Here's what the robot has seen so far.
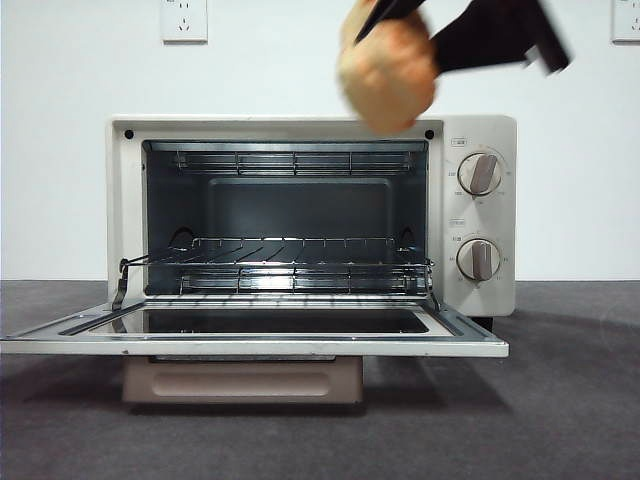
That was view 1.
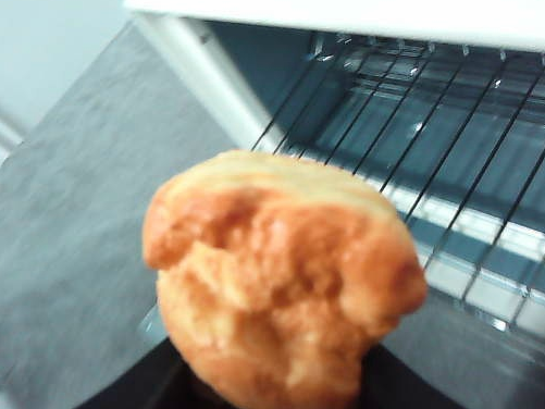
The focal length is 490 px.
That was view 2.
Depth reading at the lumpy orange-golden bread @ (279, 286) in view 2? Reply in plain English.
Its depth is about 76 millimeters.
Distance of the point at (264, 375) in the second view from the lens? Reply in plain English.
Its depth is about 75 millimeters.
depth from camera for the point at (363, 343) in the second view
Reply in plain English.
Around 81 millimeters.
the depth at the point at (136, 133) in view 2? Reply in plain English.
The point at (136, 133) in view 2 sits about 594 millimeters away.
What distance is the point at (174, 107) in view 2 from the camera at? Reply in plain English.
Around 585 millimeters.
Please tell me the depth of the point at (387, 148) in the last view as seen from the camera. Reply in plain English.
Approximately 368 millimeters.
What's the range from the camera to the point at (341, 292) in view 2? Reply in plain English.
The point at (341, 292) in view 2 sits about 79 millimeters away.
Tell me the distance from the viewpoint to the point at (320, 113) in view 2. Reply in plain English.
Looks like 405 millimeters.
